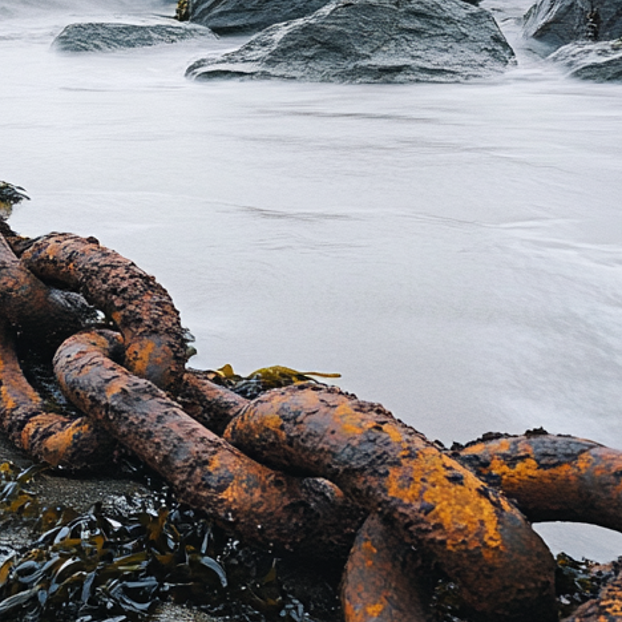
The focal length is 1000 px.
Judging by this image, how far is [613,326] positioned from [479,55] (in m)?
6.35

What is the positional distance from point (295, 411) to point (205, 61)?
23.6ft

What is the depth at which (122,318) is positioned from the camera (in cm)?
162

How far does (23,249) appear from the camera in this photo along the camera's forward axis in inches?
82.4

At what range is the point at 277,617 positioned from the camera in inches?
52.2

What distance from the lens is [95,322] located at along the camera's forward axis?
1.95 m

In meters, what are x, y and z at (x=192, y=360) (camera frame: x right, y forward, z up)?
(-0.27, 2.27, -0.11)

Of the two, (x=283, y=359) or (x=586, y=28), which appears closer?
(x=283, y=359)

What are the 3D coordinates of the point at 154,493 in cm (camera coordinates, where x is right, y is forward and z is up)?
(-26, 162, -30)

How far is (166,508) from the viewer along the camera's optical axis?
60.9 inches

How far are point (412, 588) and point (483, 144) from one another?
433cm

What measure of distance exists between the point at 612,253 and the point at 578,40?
6.91 meters

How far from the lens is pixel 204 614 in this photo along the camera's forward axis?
1342 mm

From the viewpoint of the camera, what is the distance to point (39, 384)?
6.42 feet

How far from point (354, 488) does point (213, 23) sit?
10.1 meters

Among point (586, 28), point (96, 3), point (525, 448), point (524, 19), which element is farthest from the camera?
point (96, 3)

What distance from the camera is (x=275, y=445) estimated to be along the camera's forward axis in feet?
4.02

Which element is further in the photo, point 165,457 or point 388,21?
point 388,21

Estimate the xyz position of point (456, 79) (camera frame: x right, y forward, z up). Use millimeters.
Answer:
(1115, 7983, 1810)

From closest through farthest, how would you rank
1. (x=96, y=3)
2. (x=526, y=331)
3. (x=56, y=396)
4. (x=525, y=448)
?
1. (x=525, y=448)
2. (x=56, y=396)
3. (x=526, y=331)
4. (x=96, y=3)

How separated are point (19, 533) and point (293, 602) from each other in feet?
1.51

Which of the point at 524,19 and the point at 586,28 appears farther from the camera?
the point at 524,19

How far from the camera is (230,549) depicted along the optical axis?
145 cm
